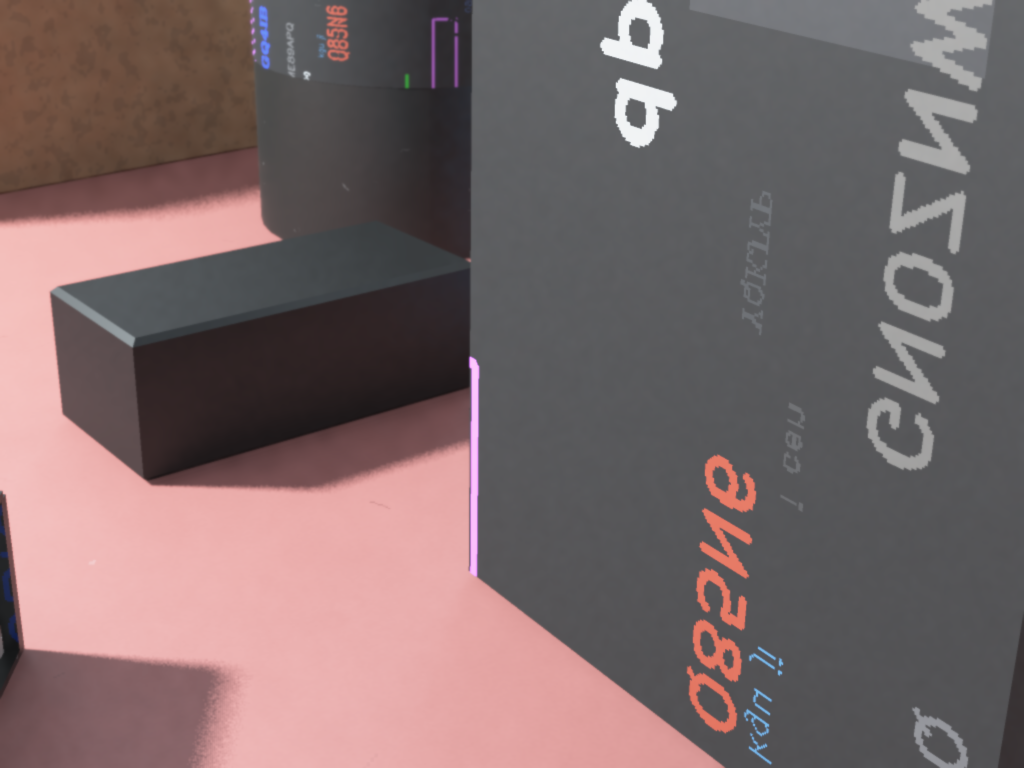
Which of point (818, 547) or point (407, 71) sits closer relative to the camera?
point (818, 547)

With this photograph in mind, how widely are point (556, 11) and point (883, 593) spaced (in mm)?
76

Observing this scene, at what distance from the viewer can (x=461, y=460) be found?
26.6 cm

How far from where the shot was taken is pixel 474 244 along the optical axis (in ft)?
0.69

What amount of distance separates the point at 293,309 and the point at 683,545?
3.97 inches

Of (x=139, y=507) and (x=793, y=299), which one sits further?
(x=139, y=507)

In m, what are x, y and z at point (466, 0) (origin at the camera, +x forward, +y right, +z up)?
(0.341, -0.010, 0.083)

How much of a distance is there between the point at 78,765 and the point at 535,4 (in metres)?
0.11

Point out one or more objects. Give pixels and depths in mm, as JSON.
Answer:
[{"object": "block", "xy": [260, 344], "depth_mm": 261}]

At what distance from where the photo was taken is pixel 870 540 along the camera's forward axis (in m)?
0.16

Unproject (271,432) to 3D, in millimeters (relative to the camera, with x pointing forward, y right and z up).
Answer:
(268, -41, -8)

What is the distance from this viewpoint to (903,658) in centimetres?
15.9

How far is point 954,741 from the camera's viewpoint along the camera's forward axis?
0.511 ft

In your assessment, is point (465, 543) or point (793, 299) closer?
point (793, 299)

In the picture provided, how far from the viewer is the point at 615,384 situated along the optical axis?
0.625 feet

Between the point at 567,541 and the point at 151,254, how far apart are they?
7.38 inches

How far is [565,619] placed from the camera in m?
0.21

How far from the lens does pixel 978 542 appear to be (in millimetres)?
148
